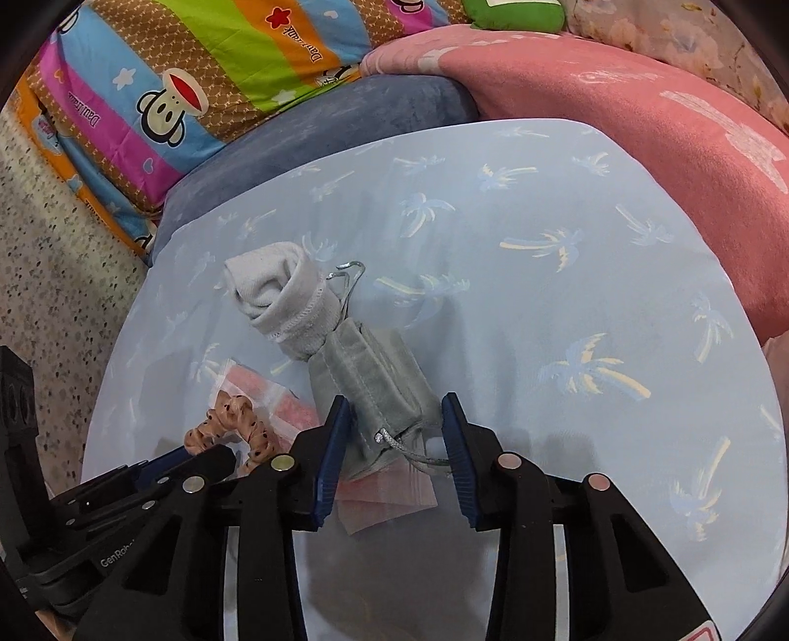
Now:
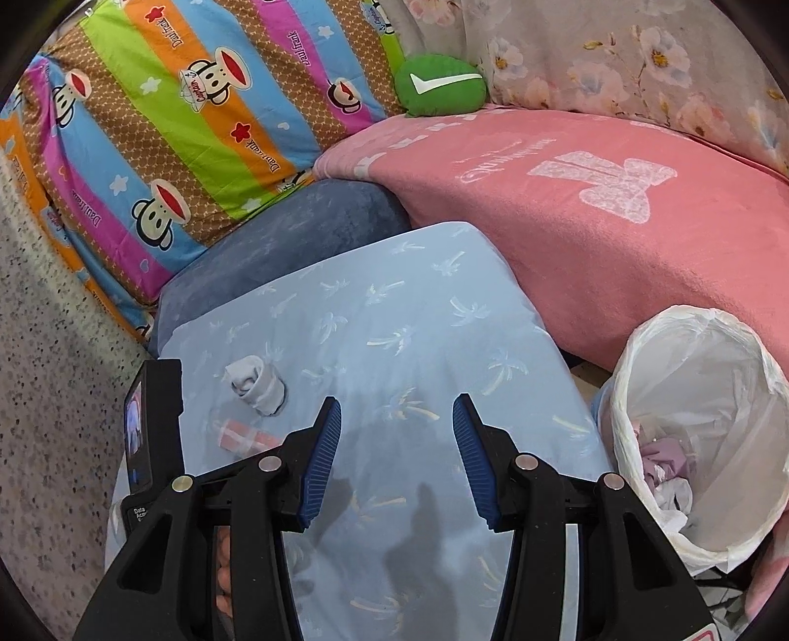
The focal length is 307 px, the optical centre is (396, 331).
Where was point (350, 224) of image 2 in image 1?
[413, 115]
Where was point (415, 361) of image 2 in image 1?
[594, 287]
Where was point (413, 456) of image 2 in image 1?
[615, 466]
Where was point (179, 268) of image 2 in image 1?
[191, 167]
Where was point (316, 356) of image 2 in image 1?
[402, 257]
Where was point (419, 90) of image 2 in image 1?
[490, 2]
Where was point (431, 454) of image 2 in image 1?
[642, 463]
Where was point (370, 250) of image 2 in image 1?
[465, 129]
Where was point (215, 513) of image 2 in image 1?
on the gripper
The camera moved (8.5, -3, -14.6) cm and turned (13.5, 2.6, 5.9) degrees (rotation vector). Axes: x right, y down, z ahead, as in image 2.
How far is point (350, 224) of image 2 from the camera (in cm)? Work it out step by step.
Same point in image 1: (413, 115)
Lens distortion: too large to triangulate
Estimated depth ~ 71.3 cm
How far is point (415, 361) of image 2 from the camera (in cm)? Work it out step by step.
Same point in image 1: (594, 287)
Lens distortion: too large to triangulate
Estimated depth ~ 30.0 cm
